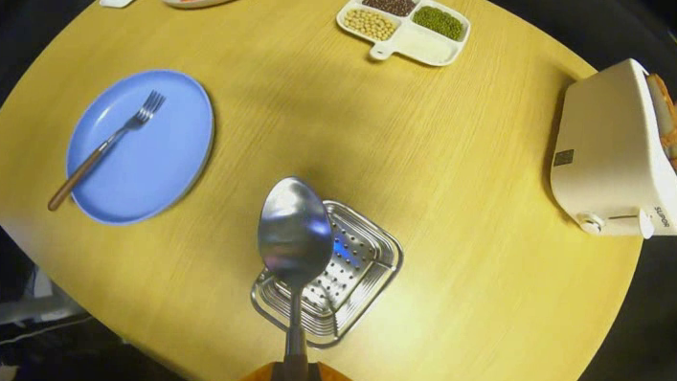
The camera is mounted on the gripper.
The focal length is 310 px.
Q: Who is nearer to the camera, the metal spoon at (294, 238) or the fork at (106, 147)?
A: the metal spoon
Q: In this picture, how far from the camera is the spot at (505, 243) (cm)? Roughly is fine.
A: 30 centimeters
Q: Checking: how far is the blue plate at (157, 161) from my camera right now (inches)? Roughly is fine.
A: 12 inches
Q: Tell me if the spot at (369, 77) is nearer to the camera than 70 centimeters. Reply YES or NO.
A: YES
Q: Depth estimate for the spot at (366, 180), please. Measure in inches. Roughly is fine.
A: 12 inches
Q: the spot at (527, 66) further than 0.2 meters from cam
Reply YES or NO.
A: YES
